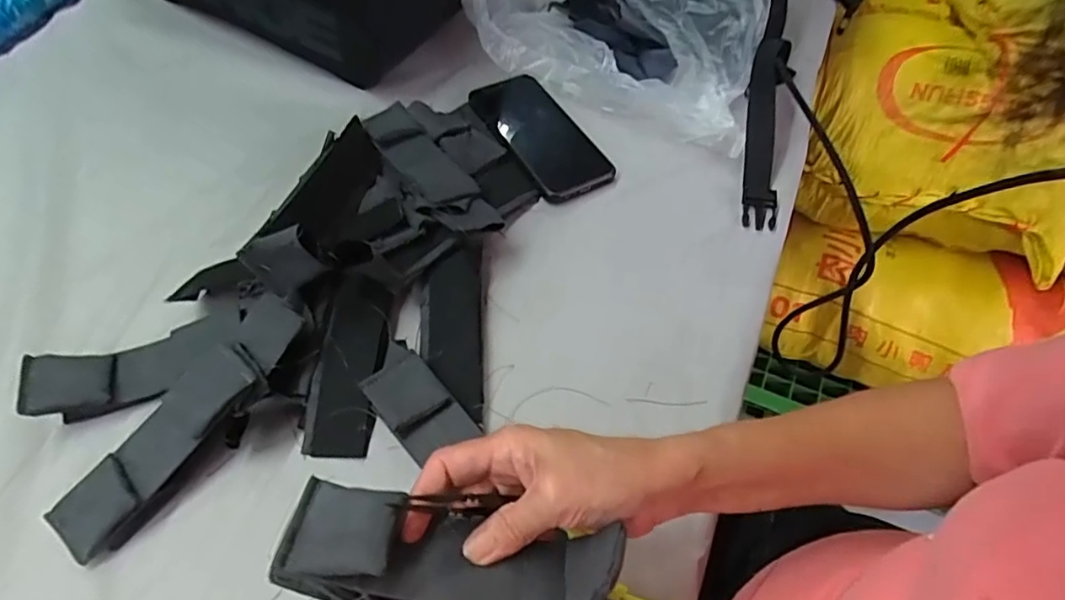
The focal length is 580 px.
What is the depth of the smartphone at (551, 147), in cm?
56.7
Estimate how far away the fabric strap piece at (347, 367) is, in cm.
42.9
